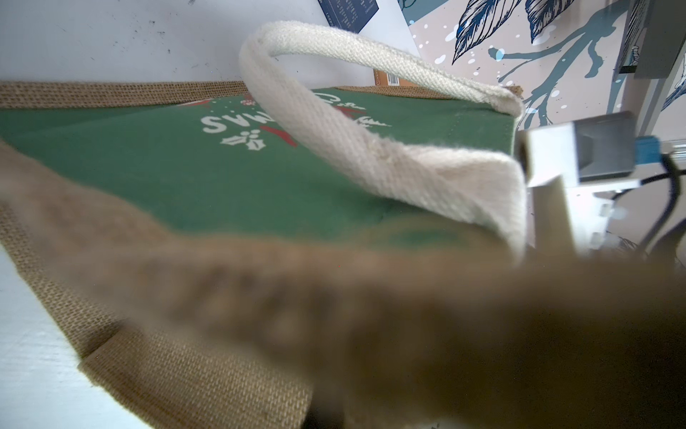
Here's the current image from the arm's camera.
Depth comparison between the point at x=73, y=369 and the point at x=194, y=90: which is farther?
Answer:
the point at x=194, y=90
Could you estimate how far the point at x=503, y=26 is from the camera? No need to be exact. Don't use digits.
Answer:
fifty-three centimetres
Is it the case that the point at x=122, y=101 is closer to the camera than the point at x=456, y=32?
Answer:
yes
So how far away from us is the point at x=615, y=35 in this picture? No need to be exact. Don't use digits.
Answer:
forty-eight centimetres
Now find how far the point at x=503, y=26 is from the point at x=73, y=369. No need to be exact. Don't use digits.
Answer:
eighty-one centimetres
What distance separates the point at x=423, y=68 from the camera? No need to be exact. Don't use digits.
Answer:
sixteen centimetres
